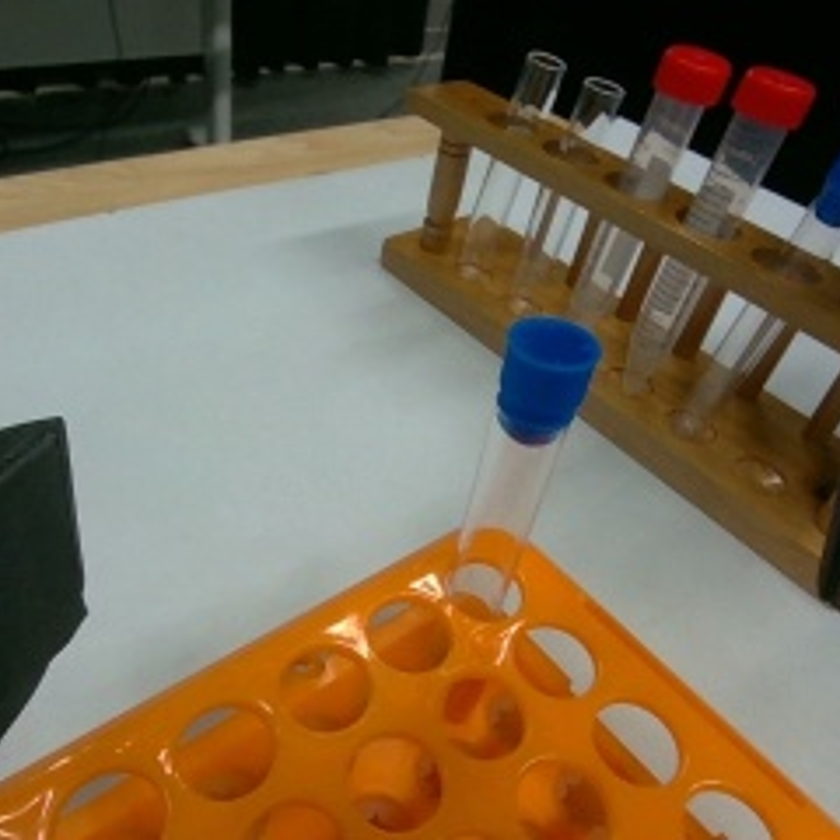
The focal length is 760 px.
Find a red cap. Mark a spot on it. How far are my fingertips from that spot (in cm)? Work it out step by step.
Where the fingertips would meet: pixel (447, 465), depth ~ 11.2 cm
Red cap: pixel (771, 96), depth ~ 22.2 cm
Ahead = object depth - fingertip depth = 22.2 - 11.2 = 11.0 cm
Right of the fingertips ~ 10.6 cm
Down from the fingertips ~ -10.2 cm
Total distance = sqrt(ahead**2 + right**2 + down**2) = sqrt(11.0**2 + 10.6**2 + (-10.2)**2) = 18.4 cm
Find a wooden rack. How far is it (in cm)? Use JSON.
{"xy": [757, 474], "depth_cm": 26.9}
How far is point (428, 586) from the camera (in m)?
0.173
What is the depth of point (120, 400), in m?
0.277
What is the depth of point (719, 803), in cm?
19.3
